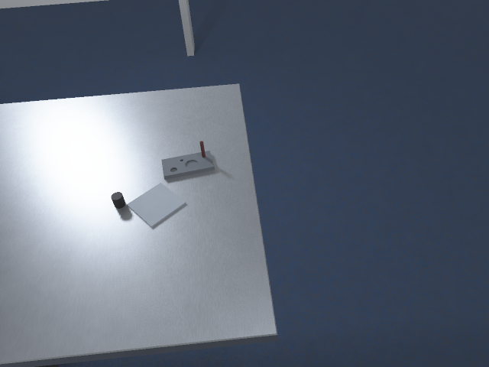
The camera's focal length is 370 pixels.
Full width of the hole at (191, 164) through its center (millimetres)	35
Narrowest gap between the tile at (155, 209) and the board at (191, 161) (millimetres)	16
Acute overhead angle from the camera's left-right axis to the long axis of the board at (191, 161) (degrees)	14
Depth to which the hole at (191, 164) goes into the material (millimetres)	4
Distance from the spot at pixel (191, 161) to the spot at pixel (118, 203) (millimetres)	220
